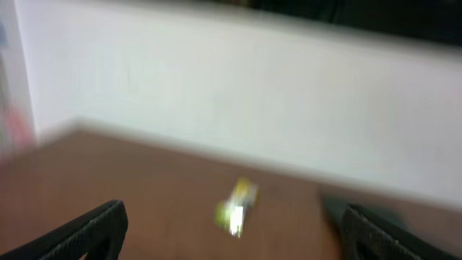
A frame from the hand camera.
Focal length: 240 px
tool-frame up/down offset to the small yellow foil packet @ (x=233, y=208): 0.26 m down
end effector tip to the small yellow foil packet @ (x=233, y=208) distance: 0.37 m
